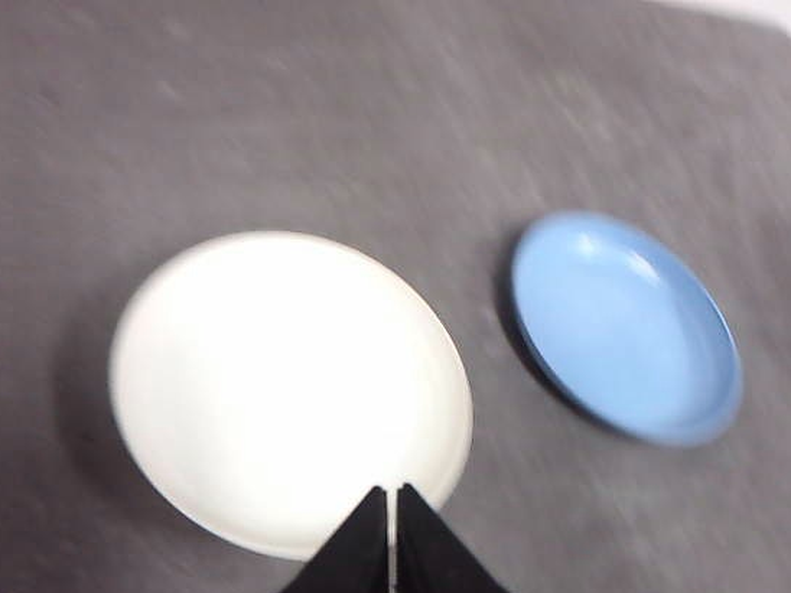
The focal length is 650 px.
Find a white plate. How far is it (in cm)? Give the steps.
Pixel: (287, 378)
Edges: (130, 449), (442, 327)
Span in pixels = √((442 − 130)² + (449 − 327)²) = 335 px
Physical span ≈ 20.0 cm
Distance = focal length × physical span / span in pixels = 650 × 20.0 / 335 = 38.8 cm
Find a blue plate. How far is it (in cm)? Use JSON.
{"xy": [621, 323], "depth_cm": 51.9}
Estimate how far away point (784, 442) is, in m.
0.530
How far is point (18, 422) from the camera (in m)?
0.324
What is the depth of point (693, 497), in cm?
46.4
